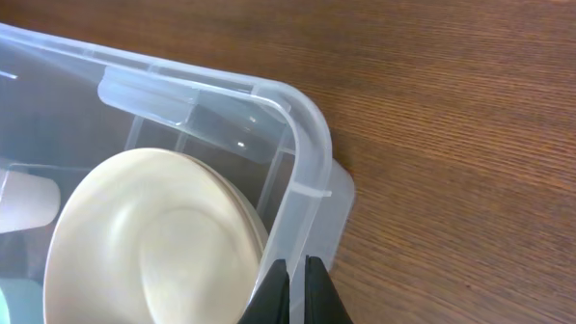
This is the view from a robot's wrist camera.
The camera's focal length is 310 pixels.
Q1. In terms of distance from the camera, does the spot at (x=55, y=161) exceed the spot at (x=64, y=267)? Return JSON.
A1. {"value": true}

Q2. At what distance from the camera does the spot at (x=262, y=169) appear? Report lengths in centimeters. Return JSON.
A2. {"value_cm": 25.9}

Q3. How much farther from the viewer is the spot at (x=200, y=52) than the spot at (x=490, y=299)? Report lengths in centimeters. Return JSON.
A3. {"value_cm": 12.5}

